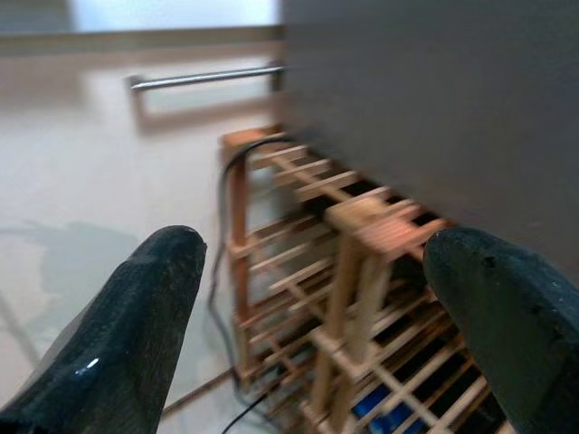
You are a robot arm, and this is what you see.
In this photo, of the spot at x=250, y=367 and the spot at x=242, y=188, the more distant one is the spot at x=250, y=367.
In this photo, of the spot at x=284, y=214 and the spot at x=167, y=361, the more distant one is the spot at x=284, y=214.
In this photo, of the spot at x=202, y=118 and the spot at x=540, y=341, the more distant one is the spot at x=202, y=118.
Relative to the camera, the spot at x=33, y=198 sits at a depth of 38.7 cm.
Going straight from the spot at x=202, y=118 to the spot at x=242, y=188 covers 11.1 cm.
